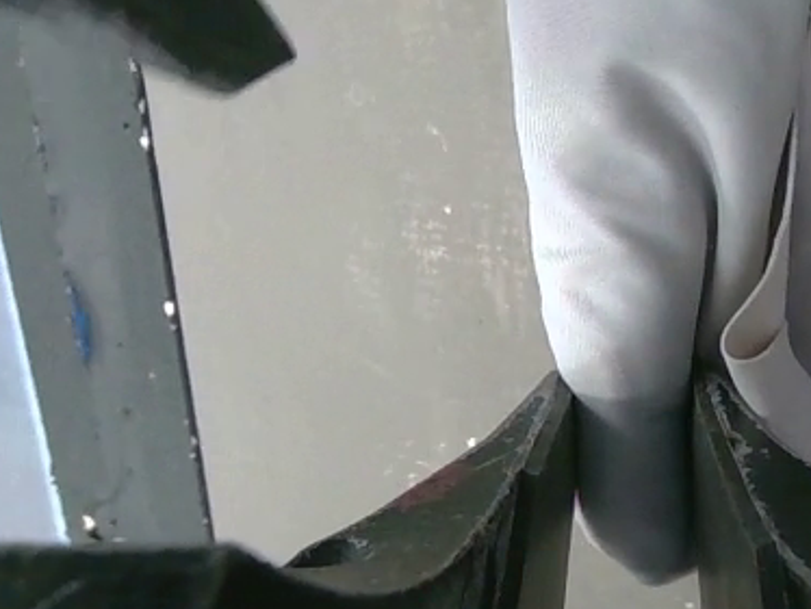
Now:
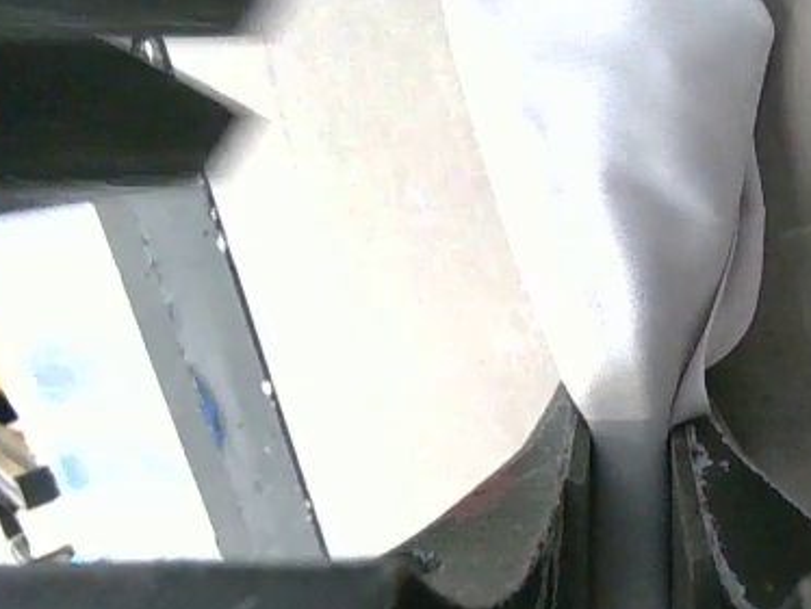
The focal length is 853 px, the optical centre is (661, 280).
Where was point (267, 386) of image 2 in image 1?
[170, 307]
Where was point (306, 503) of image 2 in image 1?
[192, 440]
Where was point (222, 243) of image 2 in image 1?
[145, 142]
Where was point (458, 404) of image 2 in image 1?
[430, 358]
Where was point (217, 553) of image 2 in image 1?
[50, 482]
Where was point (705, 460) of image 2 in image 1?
on the gripper
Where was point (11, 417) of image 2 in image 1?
out of view
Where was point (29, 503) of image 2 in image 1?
out of view
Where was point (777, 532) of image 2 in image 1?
on the gripper
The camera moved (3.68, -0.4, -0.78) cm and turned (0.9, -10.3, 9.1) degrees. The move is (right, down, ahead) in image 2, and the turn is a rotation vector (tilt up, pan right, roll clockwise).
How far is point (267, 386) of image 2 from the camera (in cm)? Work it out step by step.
In image 1: (170, 307)
Lens distortion: small
Corrected for the turn = (170, 307) rotated by (-0.9, 10.3, -9.1) degrees = (366, 377)
Disparity in x = 366 - 267 = 99 px
Pixels from centre = 366 - 661 = -295 px
Depth = (focal length × move right - pixels from centre × move ahead) / disparity = (853 × 3.68 - (-295) × (-0.78)) / 99 = (3139.04 - 230.1) / 99 = 2908.94 / 99 = 29.4 cm
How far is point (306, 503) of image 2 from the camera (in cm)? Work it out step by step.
In image 1: (192, 440)
Lens distortion: small
Corrected for the turn = (192, 440) rotated by (-0.9, 10.3, -9.1) degrees = (403, 497)
Disparity in x = 403 - 306 = 97 px
Pixels from centre = 403 - 661 = -258 px
Depth = (focal length × move right - pixels from centre × move ahead) / disparity = (853 × 3.68 - (-258) × (-0.78)) / 97 = (3139.04 - 201.24) / 97 = 2937.8 / 97 = 30.3 cm
